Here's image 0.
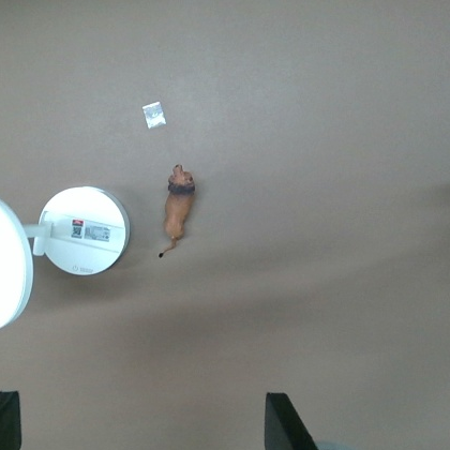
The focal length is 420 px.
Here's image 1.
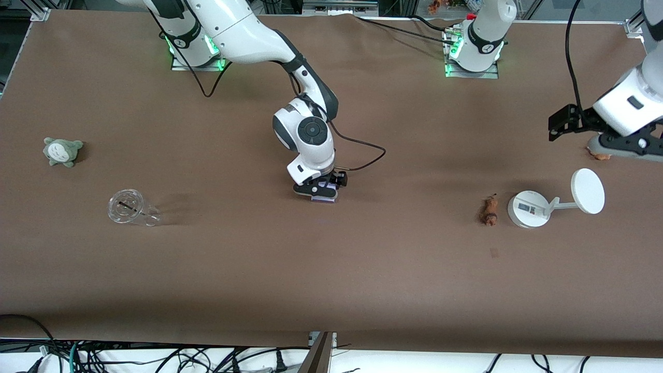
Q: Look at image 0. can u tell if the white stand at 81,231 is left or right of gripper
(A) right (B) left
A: B
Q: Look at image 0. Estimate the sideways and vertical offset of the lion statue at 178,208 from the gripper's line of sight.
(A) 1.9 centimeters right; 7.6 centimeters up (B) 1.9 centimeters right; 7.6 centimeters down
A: A
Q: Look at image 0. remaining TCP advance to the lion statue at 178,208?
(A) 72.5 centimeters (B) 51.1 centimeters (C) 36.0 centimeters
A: C
